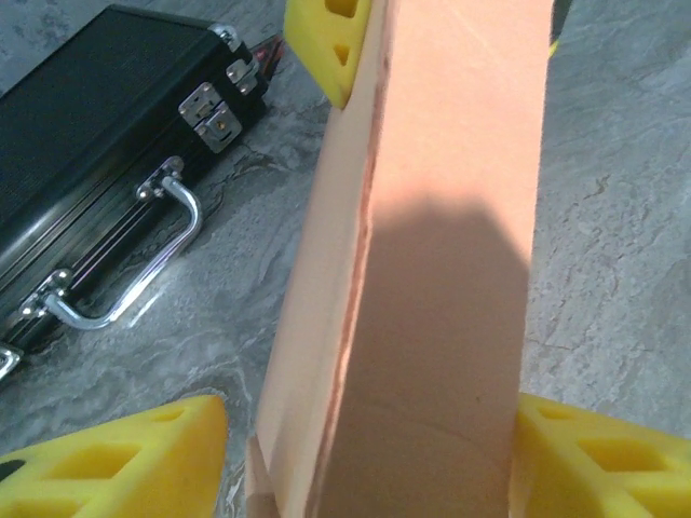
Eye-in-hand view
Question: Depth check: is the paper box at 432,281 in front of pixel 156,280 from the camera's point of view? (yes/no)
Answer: Yes

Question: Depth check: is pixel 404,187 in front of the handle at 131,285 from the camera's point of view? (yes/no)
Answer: Yes

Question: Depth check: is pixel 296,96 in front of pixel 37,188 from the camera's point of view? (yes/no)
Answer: No

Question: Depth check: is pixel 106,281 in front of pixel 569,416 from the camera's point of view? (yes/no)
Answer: No

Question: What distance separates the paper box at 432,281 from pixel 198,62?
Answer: 24.5 cm

